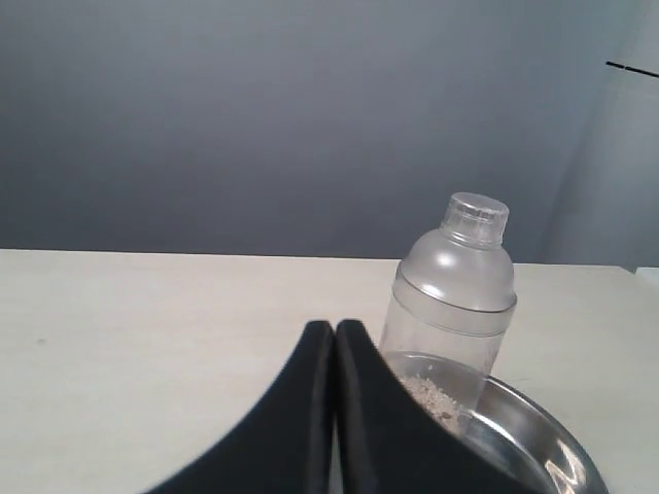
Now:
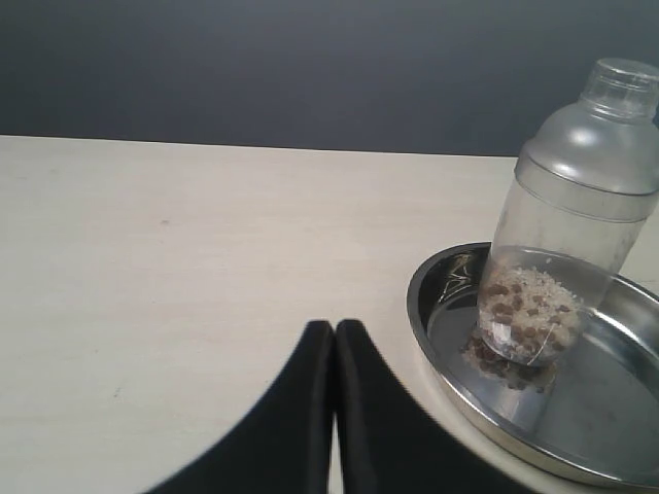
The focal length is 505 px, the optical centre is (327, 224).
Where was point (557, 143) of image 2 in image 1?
[424, 264]
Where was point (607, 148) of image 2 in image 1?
[465, 271]
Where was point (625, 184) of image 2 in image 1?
[483, 303]
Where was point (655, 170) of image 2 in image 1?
[506, 289]
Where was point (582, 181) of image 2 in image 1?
[447, 300]
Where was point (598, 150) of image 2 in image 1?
[458, 273]
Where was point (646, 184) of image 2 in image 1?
[500, 302]
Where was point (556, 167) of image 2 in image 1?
[425, 286]
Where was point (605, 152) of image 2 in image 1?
[464, 274]
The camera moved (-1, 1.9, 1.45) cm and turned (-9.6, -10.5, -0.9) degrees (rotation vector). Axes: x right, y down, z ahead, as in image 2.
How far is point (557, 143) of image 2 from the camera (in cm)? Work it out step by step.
In image 1: (424, 264)
Lens distortion: small
Without the rotation = (424, 264) rotated by (9.6, 10.5, 0.9) degrees = (525, 181)
Disparity in y = 181 - 143 = 38 px
Pixels from centre = 181 - 224 = -43 px
Depth = (focal length · move down - pixels from centre · move ahead) / disparity = (505 · 1.9 - (-43) · 1.45) / 38 = (959.5 - (-62.35)) / 38 = 1021.85 / 38 = 26.9 cm
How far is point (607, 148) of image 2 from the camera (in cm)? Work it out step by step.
In image 1: (465, 271)
Lens distortion: small
Without the rotation = (465, 271) rotated by (9.6, 10.5, 0.9) degrees = (571, 189)
Disparity in y = 189 - 148 = 41 px
Pixels from centre = 189 - 224 = -35 px
Depth = (focal length · move down - pixels from centre · move ahead) / disparity = (505 · 1.9 - (-35) · 1.45) / 41 = (959.5 - (-50.75)) / 41 = 1010.25 / 41 = 24.6 cm
